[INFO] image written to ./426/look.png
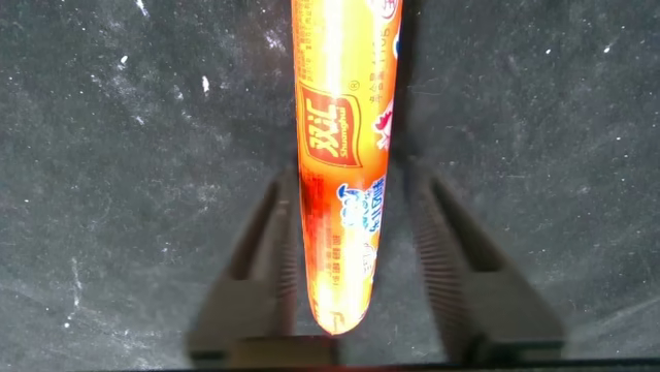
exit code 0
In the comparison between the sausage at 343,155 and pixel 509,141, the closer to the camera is the sausage at 343,155.
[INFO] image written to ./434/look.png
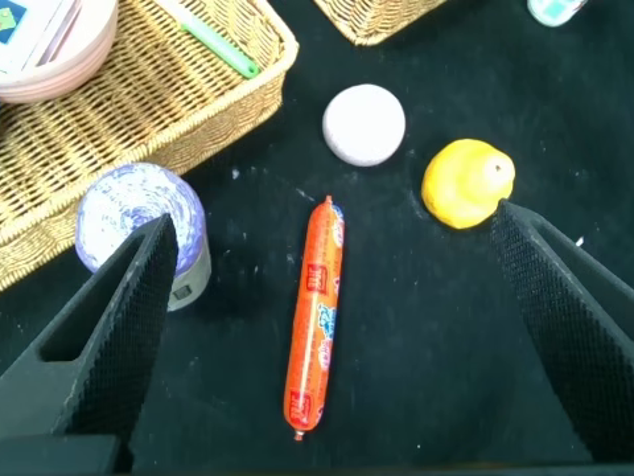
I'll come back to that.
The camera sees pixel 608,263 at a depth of 412 millimetres.
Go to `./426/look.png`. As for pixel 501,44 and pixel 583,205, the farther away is pixel 583,205.
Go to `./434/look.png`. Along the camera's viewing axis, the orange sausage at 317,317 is 302 millimetres out.
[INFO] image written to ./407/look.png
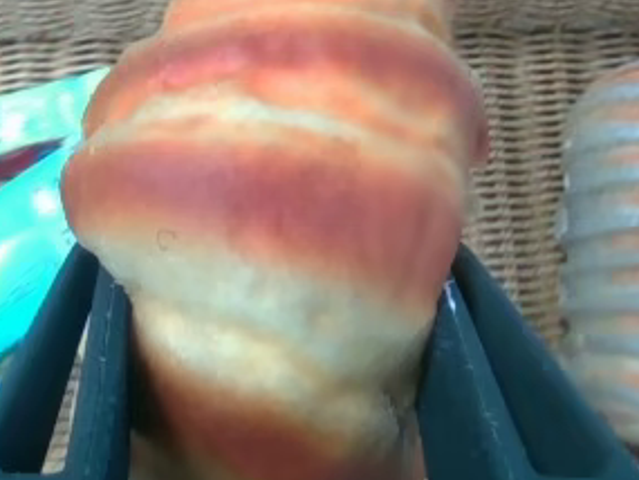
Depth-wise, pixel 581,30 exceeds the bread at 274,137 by 265 millimetres.
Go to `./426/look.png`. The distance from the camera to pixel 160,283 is 169 millimetres.
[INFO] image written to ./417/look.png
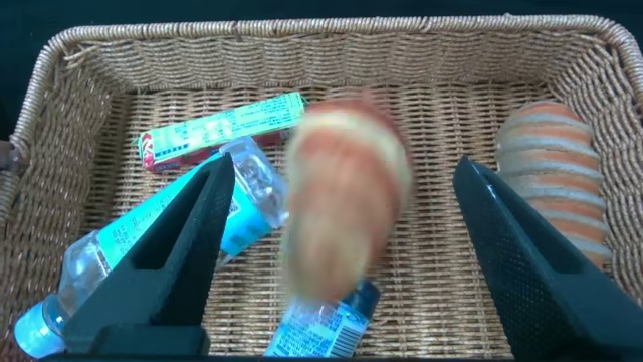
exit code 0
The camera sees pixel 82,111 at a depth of 246 millimetres.
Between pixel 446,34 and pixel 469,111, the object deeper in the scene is pixel 469,111.
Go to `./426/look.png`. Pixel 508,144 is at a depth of 124 millimetres.
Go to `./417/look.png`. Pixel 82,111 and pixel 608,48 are 383 millimetres apart.
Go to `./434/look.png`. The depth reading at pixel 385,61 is 413 millimetres.
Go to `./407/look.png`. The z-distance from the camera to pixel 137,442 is 101 millimetres.
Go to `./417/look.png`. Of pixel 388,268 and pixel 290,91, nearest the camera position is pixel 388,268.
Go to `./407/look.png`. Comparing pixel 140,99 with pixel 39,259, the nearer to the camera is pixel 140,99.
